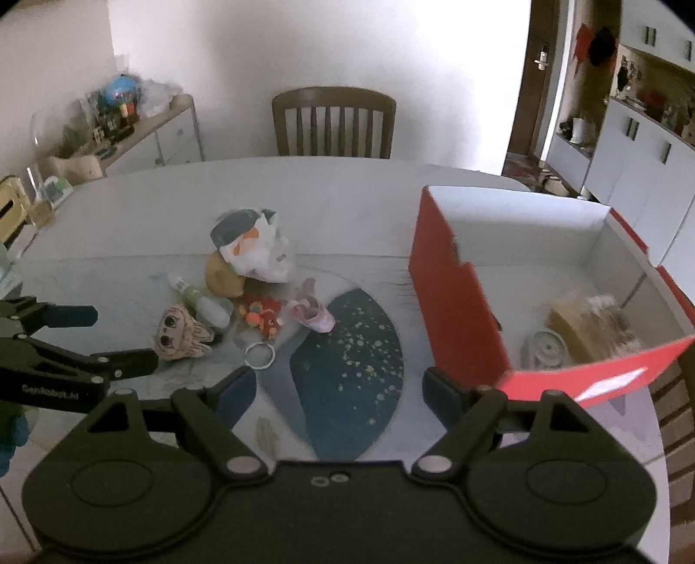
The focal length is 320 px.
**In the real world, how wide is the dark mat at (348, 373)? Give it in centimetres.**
I'd put it at 9.9 centimetres.

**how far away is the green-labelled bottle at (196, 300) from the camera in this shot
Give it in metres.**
That's 0.289 metres.

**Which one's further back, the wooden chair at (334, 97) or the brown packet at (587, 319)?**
The wooden chair, by depth.

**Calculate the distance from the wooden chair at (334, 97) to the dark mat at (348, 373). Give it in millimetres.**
Close to 1064 millimetres.

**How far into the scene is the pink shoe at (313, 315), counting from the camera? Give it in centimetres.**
Roughly 30.1 centimetres.

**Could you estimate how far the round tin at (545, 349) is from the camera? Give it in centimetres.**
Roughly 26.5 centimetres.

